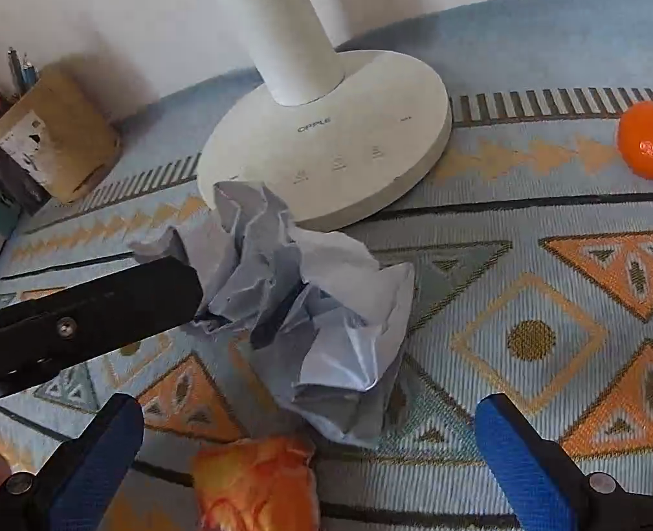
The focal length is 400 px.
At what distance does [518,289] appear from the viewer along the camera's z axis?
14.0 cm

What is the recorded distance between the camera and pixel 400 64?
0.723 ft

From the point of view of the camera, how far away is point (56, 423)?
0.188 m

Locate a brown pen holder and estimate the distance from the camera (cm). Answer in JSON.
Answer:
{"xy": [60, 141], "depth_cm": 28.4}

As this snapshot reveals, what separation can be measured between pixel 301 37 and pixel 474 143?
0.372 ft

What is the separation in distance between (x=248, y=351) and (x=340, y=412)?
6.2 centimetres

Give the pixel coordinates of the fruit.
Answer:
(652,141)

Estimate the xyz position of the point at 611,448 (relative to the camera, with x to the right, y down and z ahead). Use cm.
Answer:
(9.5, 5.8, 9.6)

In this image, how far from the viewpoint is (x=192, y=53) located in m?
0.292

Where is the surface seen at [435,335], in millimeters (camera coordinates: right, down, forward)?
(41, 26, 143)

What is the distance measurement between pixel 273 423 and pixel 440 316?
76 millimetres

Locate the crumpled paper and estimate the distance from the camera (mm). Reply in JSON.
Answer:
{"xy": [300, 302], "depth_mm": 124}

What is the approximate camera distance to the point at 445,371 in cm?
13.4

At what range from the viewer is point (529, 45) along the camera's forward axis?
0.210 m

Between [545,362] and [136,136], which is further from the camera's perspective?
[136,136]

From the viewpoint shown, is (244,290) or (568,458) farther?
(244,290)

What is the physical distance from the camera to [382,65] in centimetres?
22.6

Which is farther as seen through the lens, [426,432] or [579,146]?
[579,146]

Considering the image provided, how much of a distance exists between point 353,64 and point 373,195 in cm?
12.1

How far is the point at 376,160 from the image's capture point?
0.182 metres
